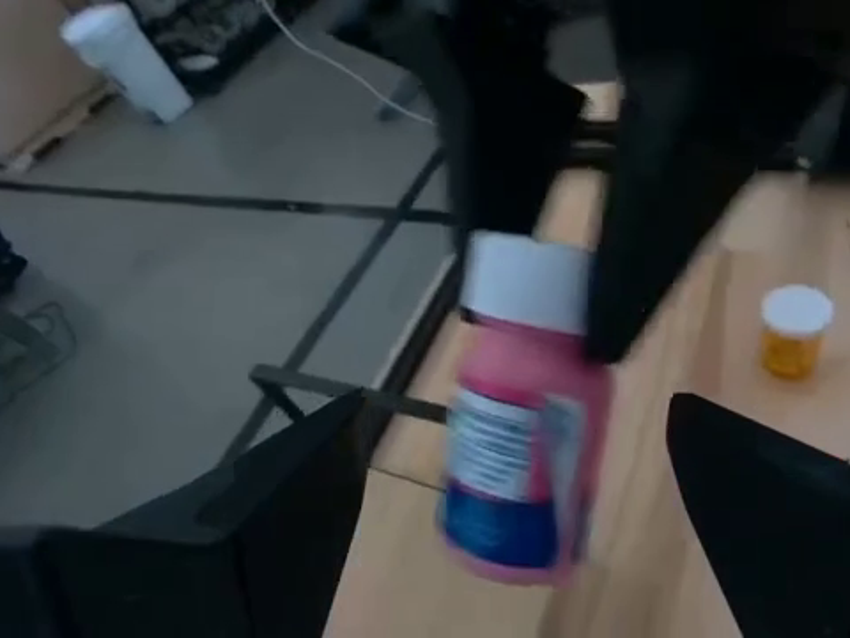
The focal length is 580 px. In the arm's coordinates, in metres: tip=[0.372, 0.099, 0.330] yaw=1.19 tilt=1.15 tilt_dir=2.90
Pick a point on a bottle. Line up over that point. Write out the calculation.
Bottle: at (528, 422)
Going straight down, the gripper lands at: (550, 471)
Gap right in the picture ~ -0.002 m
Gap up in the picture ~ 0.006 m
Picture right, in the arm's axes = (cos(yaw), sin(yaw)) = (cos(1.19), sin(1.19)) = (0.372, 0.928)
Picture up, in the arm's axes = (-sin(yaw), cos(yaw)) = (-0.928, 0.372)
Move = gap right * picture right + gap up * picture up = -0.002 * (0.372, 0.928) + 0.006 * (-0.928, 0.372) = (-0.006, 0.000) m
Target = tip + move = (0.372, 0.099) + (-0.006, 0.000) = (0.366, 0.099) m
Distance to move = sqrt((-0.006)**2 + 0.000**2) = 0.006 m
Lined up already (within 0.02 m)? 0.006 < 0.02, so yes
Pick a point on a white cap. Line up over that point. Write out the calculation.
White cap: at (528, 275)
Going straight down, the gripper lands at: (550, 471)
Gap right in the picture ~ 0.004 m
Gap up in the picture ~ 0.025 m
Picture right, in the arm's axes = (cos(yaw), sin(yaw)) = (cos(1.19), sin(1.19)) = (0.372, 0.928)
Picture up, in the arm's axes = (-sin(yaw), cos(yaw)) = (-0.928, 0.372)
Move = gap right * picture right + gap up * picture up = 0.004 * (0.372, 0.928) + 0.025 * (-0.928, 0.372) = (-0.022, 0.013) m
Target = tip + move = (0.372, 0.099) + (-0.022, 0.013) = (0.350, 0.112) m
Distance to move = sqrt((-0.022)**2 + 0.013**2) = 0.026 m
Lined up already (within 0.02 m)? 0.026 >= 0.02, so no
